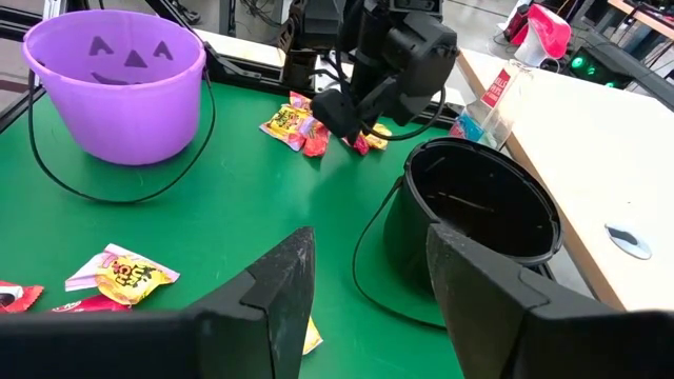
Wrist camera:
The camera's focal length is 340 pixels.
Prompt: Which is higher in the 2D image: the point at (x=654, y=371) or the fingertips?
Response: the fingertips

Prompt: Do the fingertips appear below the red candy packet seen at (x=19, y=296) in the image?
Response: no

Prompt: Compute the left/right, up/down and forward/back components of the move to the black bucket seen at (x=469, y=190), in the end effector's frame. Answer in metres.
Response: 0.168 right, 0.109 down and 0.334 forward

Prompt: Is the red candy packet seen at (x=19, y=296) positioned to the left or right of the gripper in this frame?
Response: left

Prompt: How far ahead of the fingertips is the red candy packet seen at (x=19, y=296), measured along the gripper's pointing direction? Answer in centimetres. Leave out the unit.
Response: 14.2

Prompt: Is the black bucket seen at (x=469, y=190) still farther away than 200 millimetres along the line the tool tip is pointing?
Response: yes

